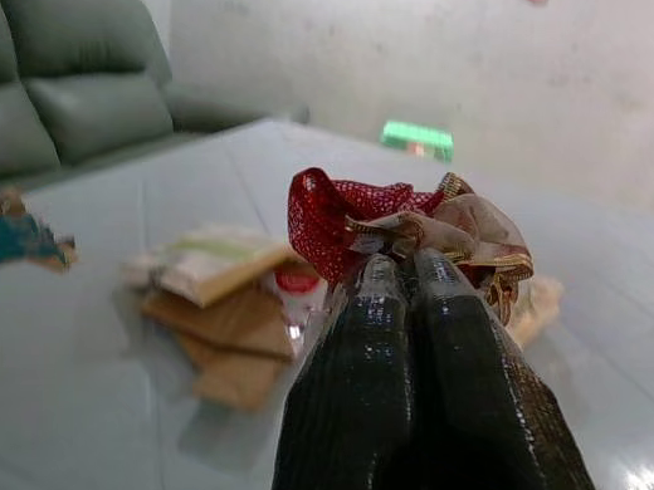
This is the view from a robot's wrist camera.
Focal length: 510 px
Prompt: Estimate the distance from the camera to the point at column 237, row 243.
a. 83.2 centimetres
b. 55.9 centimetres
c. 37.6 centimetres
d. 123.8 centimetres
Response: c

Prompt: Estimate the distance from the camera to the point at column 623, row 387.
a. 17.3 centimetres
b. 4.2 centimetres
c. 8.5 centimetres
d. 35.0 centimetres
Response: d

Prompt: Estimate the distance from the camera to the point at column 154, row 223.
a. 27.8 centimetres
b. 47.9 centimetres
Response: b

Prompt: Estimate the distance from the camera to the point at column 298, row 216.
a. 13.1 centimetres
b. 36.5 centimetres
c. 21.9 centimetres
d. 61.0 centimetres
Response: a

